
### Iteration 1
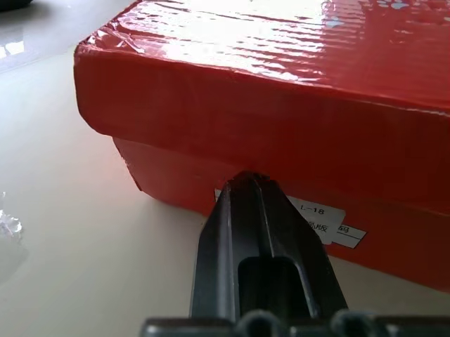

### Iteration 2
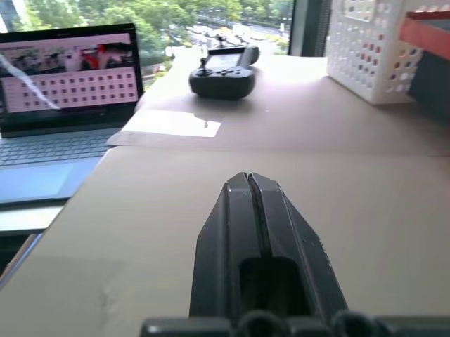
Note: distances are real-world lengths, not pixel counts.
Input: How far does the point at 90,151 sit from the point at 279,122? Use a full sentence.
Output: From the point at 279,122 to the point at 90,151 it is 17.9 inches.
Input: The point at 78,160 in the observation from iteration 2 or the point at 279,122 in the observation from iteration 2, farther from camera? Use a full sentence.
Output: Comparing the point at 279,122 in the observation from iteration 2 and the point at 78,160 in the observation from iteration 2, the more distant object is the point at 78,160 in the observation from iteration 2.
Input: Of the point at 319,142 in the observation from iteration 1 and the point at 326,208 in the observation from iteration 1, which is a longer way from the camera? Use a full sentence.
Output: Of the point at 319,142 in the observation from iteration 1 and the point at 326,208 in the observation from iteration 1, the one farther from the camera is the point at 326,208 in the observation from iteration 1.
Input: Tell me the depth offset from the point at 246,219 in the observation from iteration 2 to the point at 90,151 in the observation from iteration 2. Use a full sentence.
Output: The extra depth of the point at 90,151 in the observation from iteration 2 over the point at 246,219 in the observation from iteration 2 is 21.6 inches.
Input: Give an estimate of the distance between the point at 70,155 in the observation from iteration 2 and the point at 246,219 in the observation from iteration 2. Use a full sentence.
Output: The distance separating the point at 70,155 in the observation from iteration 2 and the point at 246,219 in the observation from iteration 2 is roughly 25.2 inches.
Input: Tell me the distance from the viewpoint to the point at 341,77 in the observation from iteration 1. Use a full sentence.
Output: From where the picture was taken, the point at 341,77 in the observation from iteration 1 is about 2.7 inches away.
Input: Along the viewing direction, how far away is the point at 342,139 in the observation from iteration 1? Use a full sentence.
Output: Looking through the camera, the point at 342,139 in the observation from iteration 1 is about 2.7 inches away.
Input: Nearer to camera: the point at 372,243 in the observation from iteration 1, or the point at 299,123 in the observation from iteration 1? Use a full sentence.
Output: Between the point at 372,243 in the observation from iteration 1 and the point at 299,123 in the observation from iteration 1, the one closer to the camera is the point at 299,123 in the observation from iteration 1.
